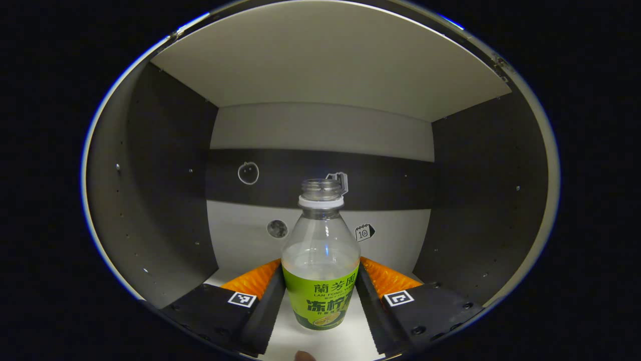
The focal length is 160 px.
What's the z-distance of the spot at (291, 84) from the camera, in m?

0.217 m or so.

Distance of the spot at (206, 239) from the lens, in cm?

Around 26.6 cm.

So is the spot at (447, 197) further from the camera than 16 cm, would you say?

yes

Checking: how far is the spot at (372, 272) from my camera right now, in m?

About 0.102 m.

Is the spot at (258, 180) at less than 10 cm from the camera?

no

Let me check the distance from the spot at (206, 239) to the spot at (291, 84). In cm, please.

Best guess: 38.6 cm.

